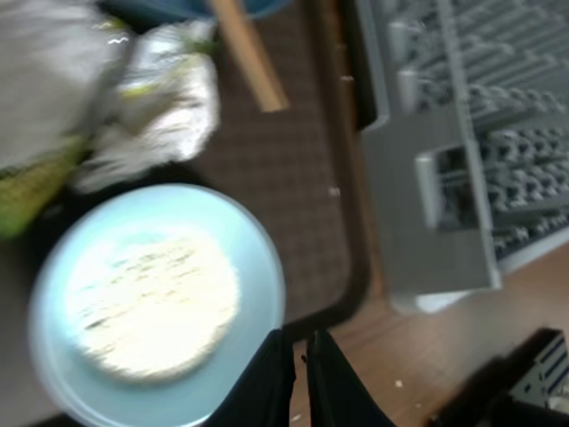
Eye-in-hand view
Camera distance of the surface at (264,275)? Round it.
23 cm
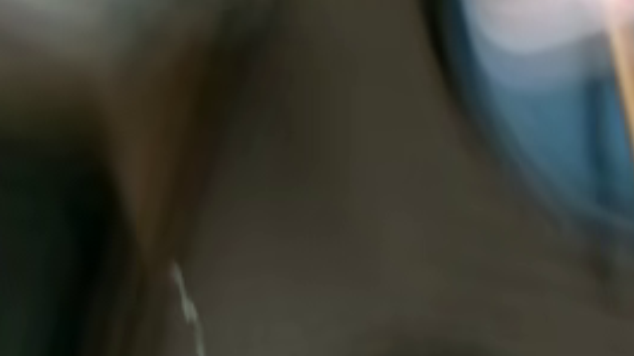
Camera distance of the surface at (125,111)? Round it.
28 cm
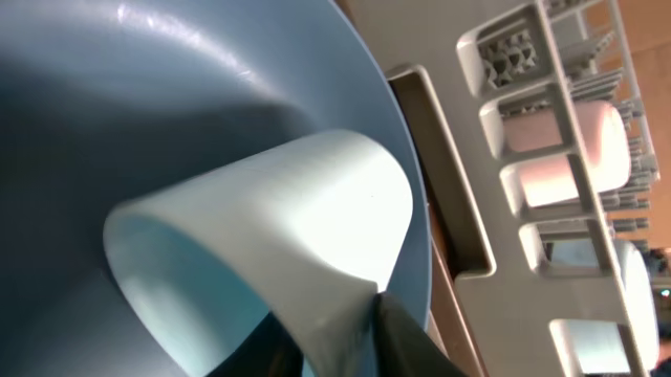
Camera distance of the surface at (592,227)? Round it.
19 cm
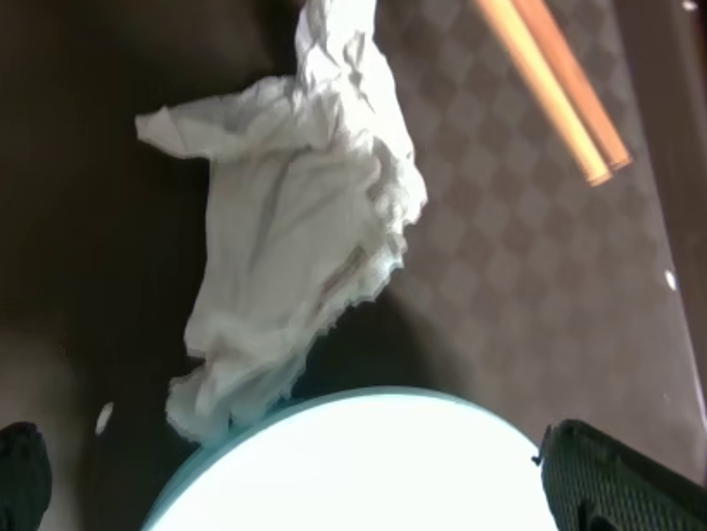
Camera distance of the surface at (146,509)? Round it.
14 cm
